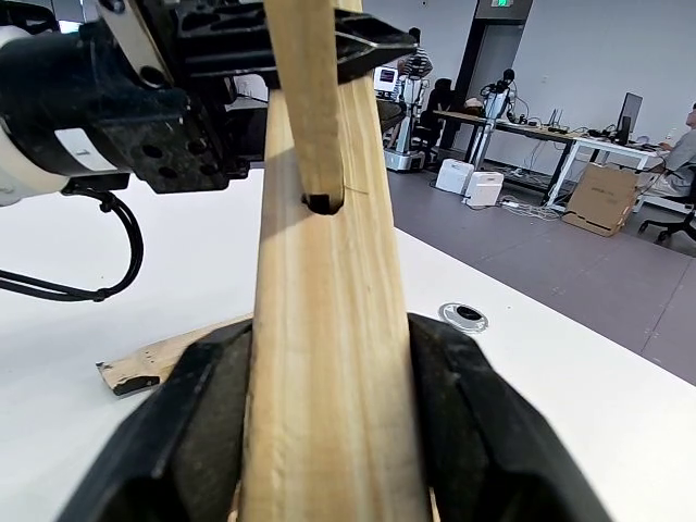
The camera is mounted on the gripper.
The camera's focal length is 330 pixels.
Operator: Tell me if point (517, 309) is beyond 800 millimeters from the camera. (yes/no)
Robot: No.
Operator: Estimate depth: point (314, 71). Measure in mm. Tell me briefly.
Robot: About 66 millimeters from the camera.
Operator: Less than 60 millimeters between the lens and point (2, 99)? (yes/no)
Robot: No.
Operator: Work out how far point (271, 191) is from the camera's viewpoint. Measure in mm. Tell me briefly.
Robot: It's roughly 105 millimeters from the lens.
Operator: Estimate the camera's range to point (266, 350). Measure in mm. Tell me briefly.
Robot: Looks like 83 millimeters.
Operator: Give me the depth of point (236, 493). Measure in mm. Tell me briefly.
Robot: Approximately 71 millimeters.
Operator: Estimate the camera's range to point (234, 491). Measure in mm. Tell me briefly.
Robot: Looks like 70 millimeters.
